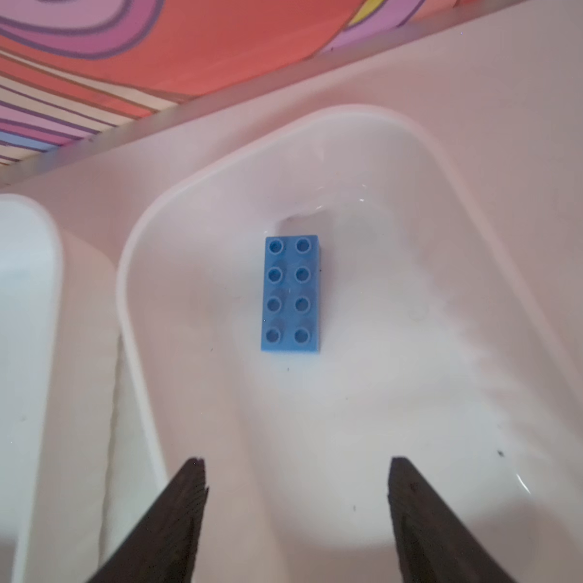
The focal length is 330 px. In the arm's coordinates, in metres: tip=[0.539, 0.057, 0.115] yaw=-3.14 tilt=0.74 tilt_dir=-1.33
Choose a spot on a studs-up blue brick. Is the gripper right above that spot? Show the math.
Studs-up blue brick: at (292, 253)
Spot straight below the gripper: (323, 428)
Gap right in the picture ≈ -0.014 m
Gap up in the picture ≈ 0.091 m
Picture right, in the arm's axes = (cos(yaw), sin(yaw)) = (cos(-3.14), sin(-3.14)) = (-1.000, -0.002)
Picture up, in the arm's axes = (-sin(yaw), cos(yaw)) = (0.002, -1.000)
Move = gap right × picture right + gap up × picture up = -0.014 × (-1.000, -0.002) + 0.091 × (0.002, -1.000) = (0.014, -0.091) m
Goal = tip + move = (0.539, 0.057) + (0.014, -0.091) = (0.553, -0.034) m
Distance to move = √(0.014² + (-0.091)²) = 0.092 m
Lined up (within 0.02 m)? 0.092 ≥ 0.02, so no
